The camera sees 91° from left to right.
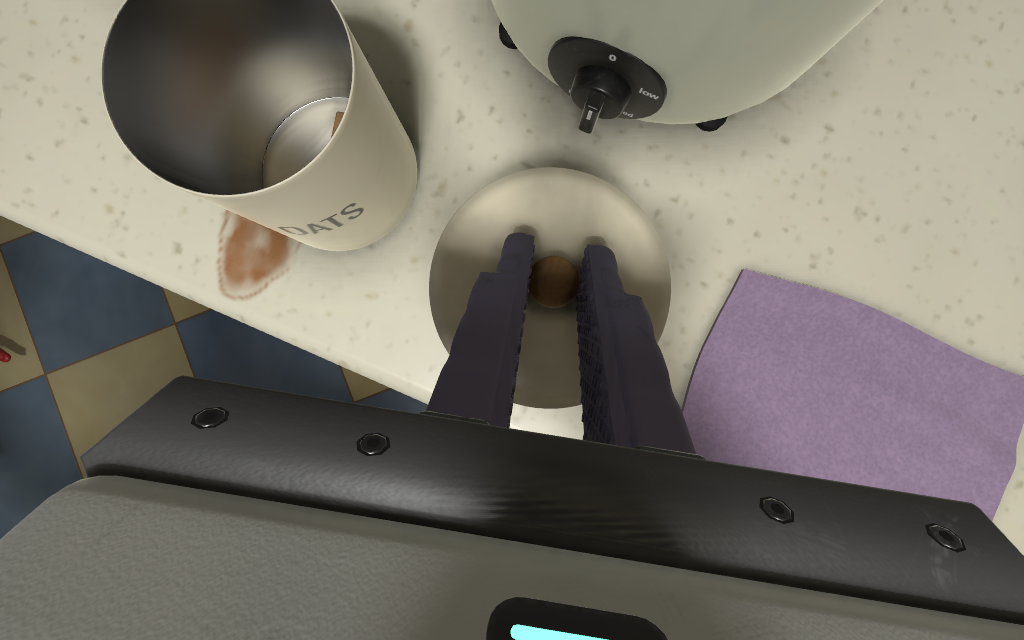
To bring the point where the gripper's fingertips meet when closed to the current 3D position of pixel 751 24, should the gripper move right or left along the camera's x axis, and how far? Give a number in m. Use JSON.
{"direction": "right", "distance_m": 0.085}

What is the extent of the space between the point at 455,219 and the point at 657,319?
3.95 inches

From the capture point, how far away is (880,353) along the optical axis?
0.33 meters

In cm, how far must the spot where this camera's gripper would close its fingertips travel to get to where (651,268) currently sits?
4.6

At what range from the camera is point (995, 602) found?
0.207 ft

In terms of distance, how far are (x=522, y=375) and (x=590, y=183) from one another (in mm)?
90

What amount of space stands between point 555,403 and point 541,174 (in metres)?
0.10

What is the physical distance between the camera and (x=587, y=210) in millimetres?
222

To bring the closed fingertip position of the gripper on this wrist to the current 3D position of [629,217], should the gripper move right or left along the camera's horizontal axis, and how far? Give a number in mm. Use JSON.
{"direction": "right", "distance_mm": 34}

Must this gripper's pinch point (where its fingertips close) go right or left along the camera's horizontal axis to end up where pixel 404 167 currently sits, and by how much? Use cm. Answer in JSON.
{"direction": "left", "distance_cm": 8.3}

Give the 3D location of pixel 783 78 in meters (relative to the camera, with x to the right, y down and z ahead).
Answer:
(0.151, -0.134, 0.280)

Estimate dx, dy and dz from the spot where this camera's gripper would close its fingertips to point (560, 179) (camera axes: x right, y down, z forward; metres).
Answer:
(0.004, -0.041, 0.018)

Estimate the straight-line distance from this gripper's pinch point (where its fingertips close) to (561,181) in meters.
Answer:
0.04

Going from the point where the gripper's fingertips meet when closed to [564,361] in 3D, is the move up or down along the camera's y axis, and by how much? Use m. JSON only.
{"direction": "down", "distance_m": 0.040}

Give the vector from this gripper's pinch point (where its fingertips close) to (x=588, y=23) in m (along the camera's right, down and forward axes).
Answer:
(0.020, -0.124, 0.042)

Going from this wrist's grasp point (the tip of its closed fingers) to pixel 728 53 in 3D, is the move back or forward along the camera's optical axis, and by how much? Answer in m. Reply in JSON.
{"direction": "forward", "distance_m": 0.033}

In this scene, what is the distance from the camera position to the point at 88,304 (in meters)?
1.24

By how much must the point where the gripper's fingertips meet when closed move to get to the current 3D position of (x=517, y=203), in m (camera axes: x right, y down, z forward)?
(-0.015, -0.030, 0.016)

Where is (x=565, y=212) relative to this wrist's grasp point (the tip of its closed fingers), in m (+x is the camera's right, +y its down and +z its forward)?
(0.006, -0.025, 0.015)

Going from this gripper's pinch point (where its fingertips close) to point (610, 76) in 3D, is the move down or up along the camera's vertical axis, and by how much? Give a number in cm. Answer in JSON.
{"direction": "up", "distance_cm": 11.1}
